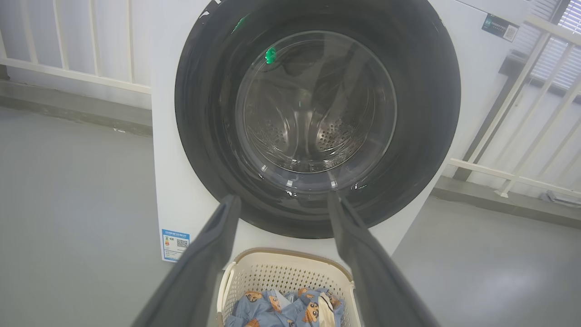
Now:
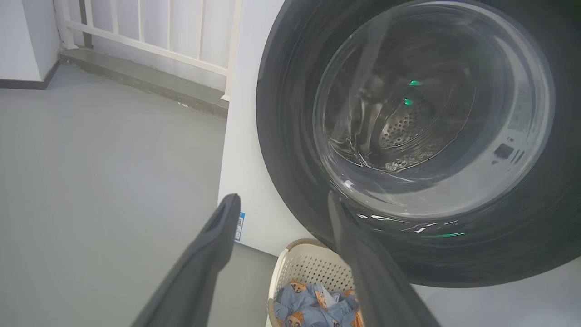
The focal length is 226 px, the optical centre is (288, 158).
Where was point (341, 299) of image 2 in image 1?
[295, 298]
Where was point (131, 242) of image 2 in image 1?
[69, 285]
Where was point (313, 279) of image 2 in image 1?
[268, 286]
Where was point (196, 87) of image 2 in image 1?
[133, 111]
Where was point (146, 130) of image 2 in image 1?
[78, 163]
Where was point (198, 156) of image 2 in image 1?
[139, 182]
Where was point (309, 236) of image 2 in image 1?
[258, 244]
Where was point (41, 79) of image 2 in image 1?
out of view
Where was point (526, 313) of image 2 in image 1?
[466, 277]
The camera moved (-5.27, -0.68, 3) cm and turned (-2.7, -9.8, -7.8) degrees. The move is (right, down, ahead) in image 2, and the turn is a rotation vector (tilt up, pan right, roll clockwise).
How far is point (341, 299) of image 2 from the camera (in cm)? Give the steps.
In image 1: (295, 298)
Lens distortion: small
With the camera's turn undone = (295, 298) rotated by (2.7, 9.8, 7.8) degrees = (315, 288)
Shift in x = 315 - 341 = -26 px
Pixels from centre = 315 - 288 = 27 px
Depth = (focal length · move right - pixels from centre · move ahead) / shift = (226 · (-5.27) - 27 · 3) / (-26) = (-1191.02 - 81) / (-26) = -1272.02 / (-26) = 48.9 cm
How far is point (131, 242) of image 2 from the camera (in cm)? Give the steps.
In image 1: (69, 285)
Lens distortion: too large to triangulate
Depth ≈ 52.3 cm
